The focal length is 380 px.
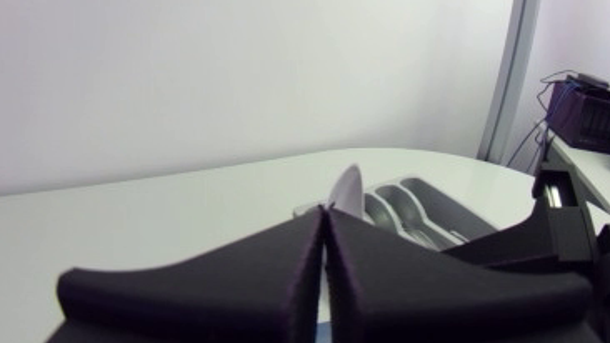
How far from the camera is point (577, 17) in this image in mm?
1427

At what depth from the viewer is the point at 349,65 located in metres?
0.861

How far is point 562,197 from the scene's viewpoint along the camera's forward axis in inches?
6.08

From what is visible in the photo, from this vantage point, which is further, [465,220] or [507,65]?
[507,65]

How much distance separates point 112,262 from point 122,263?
1.6 cm

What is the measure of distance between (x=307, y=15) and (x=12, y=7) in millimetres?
587

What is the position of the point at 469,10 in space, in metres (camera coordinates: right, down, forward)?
(0.504, -0.482, 1.002)

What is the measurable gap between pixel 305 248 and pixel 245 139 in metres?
0.746

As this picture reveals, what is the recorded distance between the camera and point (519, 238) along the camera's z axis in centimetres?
12.5

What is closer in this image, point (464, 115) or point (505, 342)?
point (505, 342)

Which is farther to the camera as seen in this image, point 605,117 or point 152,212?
point 605,117

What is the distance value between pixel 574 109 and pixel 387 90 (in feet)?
2.435

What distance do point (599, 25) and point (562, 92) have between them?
30.64 inches

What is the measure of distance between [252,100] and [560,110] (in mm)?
1129

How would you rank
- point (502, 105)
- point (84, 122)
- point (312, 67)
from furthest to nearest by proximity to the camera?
1. point (502, 105)
2. point (312, 67)
3. point (84, 122)

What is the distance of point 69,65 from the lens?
54.5 centimetres

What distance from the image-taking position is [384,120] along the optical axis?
1007 mm

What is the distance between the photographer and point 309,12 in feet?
2.443

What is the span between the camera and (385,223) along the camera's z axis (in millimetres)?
614

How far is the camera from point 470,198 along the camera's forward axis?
2.499 feet

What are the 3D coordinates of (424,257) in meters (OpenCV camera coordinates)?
(0.022, 0.016, 0.067)

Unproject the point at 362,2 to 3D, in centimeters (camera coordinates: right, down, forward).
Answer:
(13.1, -38.7, 79.9)

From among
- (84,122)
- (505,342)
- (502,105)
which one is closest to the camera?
(505,342)
